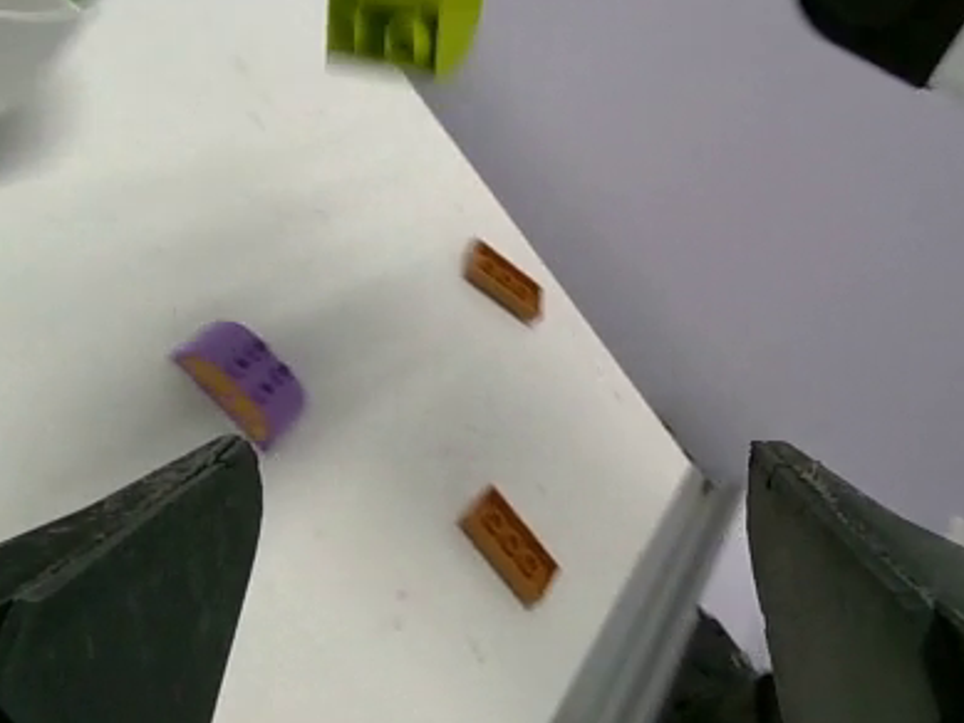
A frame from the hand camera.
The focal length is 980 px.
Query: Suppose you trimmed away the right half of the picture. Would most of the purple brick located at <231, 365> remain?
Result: yes
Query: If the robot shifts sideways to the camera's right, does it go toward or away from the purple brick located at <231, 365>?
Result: away from
